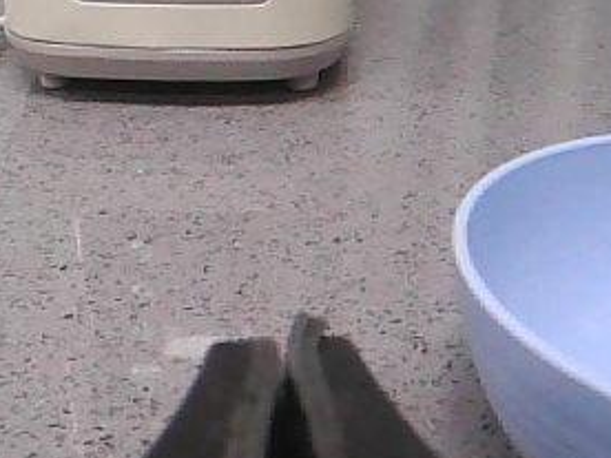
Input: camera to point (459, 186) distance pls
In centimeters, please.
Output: 38.1
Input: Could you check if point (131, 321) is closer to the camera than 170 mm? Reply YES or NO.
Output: NO
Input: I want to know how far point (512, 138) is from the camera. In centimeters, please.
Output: 42.5
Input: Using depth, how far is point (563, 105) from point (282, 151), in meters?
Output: 0.131
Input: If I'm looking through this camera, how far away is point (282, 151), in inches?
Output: 16.0
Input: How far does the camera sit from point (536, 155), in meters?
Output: 0.262
